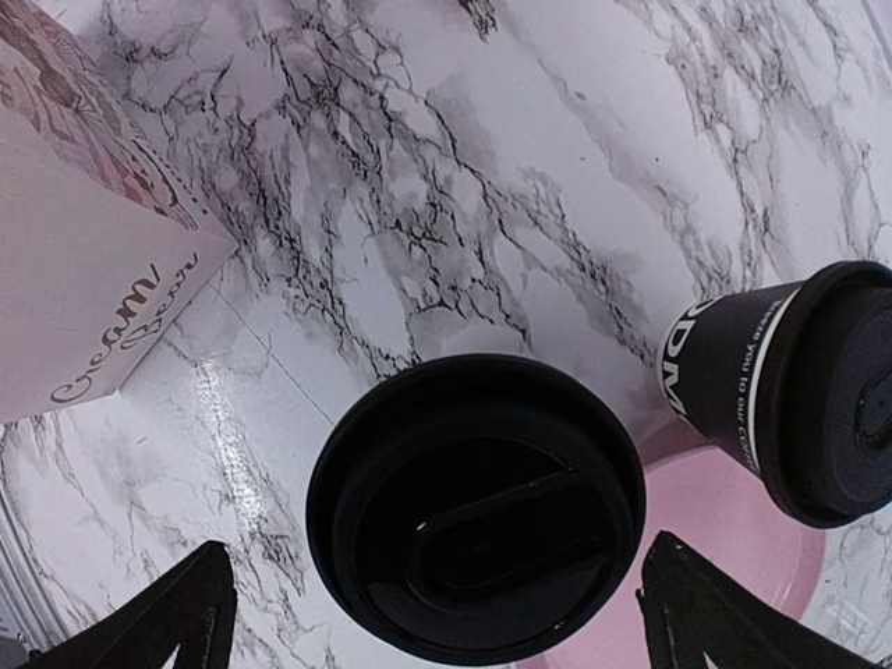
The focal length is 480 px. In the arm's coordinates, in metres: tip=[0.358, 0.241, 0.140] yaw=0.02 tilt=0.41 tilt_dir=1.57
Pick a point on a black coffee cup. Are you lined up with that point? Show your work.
Black coffee cup: at (778, 370)
Where the gripper would land: (439, 559)
Offset right in the image ≈ 0.099 m
Offset up in the image ≈ 0.039 m
Image right, in the arm's axes = (cos(yaw), sin(yaw)) = (cos(0.02), sin(0.02)) = (1.000, 0.020)
Image up, in the arm's axes = (-sin(yaw), cos(yaw)) = (-0.020, 1.000)
Move = offset right * image right + offset up * image up = 0.099 * (1.000, 0.020) + 0.039 * (-0.020, 1.000) = (0.098, 0.041) m
Target = tip + move = (0.358, 0.241) + (0.098, 0.041) = (0.456, 0.282) m
Distance to move = sqrt(0.098^2 + 0.041^2) = 0.106 m
Lined up (within 0.02 m)? 0.106 >= 0.02, so no
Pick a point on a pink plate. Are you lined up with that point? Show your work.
Pink plate: at (704, 498)
Where the gripper would land: (439, 559)
Offset right in the image ≈ 0.144 m
Offset up in the image ≈ -0.044 m (measured in the arm's xy plane; from this camera angle, the point appears above the landing spot)
Image right, in the arm's axes = (cos(yaw), sin(yaw)) = (cos(0.02), sin(0.02)) = (1.000, 0.020)
Image up, in the arm's axes = (-sin(yaw), cos(yaw)) = (-0.020, 1.000)
Move = offset right * image right + offset up * image up = 0.144 * (1.000, 0.020) + (-0.044) * (-0.020, 1.000) = (0.145, -0.041) m
Target = tip + move = (0.358, 0.241) + (0.145, -0.041) = (0.503, 0.200) m
Distance to move = sqrt(0.145^2 + (-0.041)^2) = 0.151 m
Lined up (within 0.02 m)? 0.151 >= 0.02, so no
